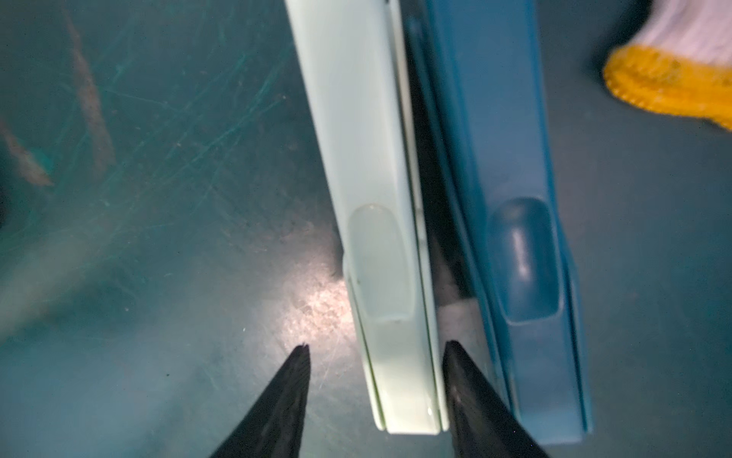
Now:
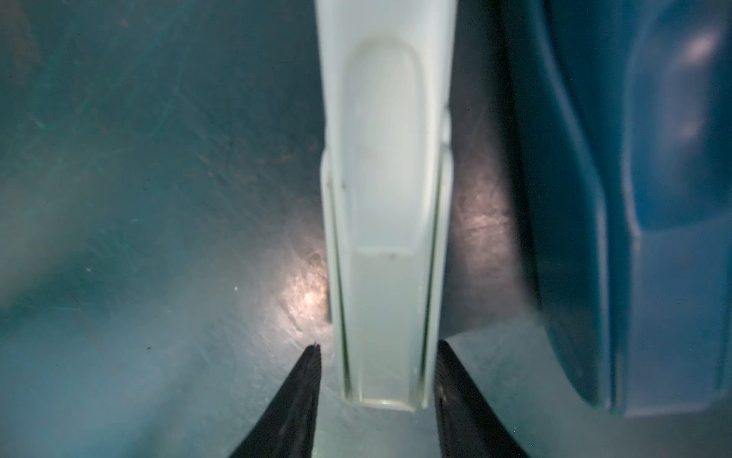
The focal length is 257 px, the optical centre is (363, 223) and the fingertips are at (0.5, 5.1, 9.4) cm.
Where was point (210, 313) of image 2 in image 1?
[219, 347]
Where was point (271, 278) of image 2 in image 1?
[272, 322]
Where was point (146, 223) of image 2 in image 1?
[176, 276]
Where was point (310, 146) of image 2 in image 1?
[306, 230]
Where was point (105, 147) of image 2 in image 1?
[152, 222]
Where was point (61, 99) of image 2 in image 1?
[126, 187]
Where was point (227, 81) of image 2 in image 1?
[247, 183]
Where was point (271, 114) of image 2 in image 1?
[278, 207]
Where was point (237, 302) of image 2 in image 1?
[243, 340]
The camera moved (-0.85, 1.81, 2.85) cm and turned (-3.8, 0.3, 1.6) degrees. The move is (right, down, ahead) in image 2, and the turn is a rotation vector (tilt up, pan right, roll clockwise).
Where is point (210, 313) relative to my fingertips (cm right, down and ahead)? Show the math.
In image 1: (219, 347)
Lens distortion: small, but non-square pixels can throw off triangulation
Depth ≈ 10.9 cm
Right of the camera ≈ -6.5 cm
Down from the camera ≈ 3.6 cm
From the fingertips = (right, down, depth) - fingertips = (-6.5, 3.6, 10.9) - (0.5, 5.1, 9.4) = (-7.0, -1.5, 1.5) cm
If I closed now, would that point be between the fingertips? no
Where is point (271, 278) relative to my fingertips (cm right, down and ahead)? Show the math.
In image 1: (272, 322)
Lens distortion: small, but non-square pixels can throw off triangulation
Depth ≈ 9.8 cm
Right of the camera = (x - centre x) × depth / focal length = (271 - 363) × 9.8 / 257 = -3.5 cm
Down from the camera = (y - centre y) × depth / focal length = (278 - 223) × 9.8 / 257 = 2.1 cm
From the fingertips = (right, down, depth) - fingertips = (-3.5, 2.1, 9.8) - (0.5, 5.1, 9.4) = (-4.0, -3.0, 0.4) cm
If I closed now, would that point be between the fingertips? no
